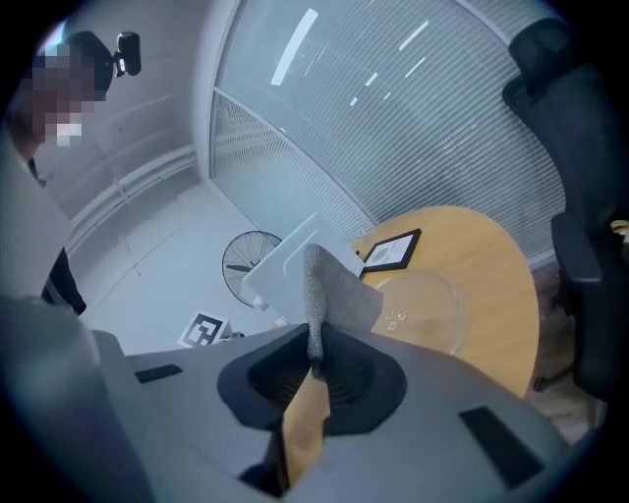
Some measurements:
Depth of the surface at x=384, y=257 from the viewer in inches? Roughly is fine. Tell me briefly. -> About 17 in.
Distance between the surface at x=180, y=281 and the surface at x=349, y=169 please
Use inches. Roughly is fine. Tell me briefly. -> roughly 71 in
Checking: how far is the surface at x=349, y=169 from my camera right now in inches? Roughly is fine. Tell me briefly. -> Close to 29 in.
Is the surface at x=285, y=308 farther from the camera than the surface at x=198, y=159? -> no
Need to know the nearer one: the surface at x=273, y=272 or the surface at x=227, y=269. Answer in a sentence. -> The closer one is the surface at x=273, y=272.
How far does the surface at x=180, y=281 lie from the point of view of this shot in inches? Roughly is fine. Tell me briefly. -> Around 47 in.
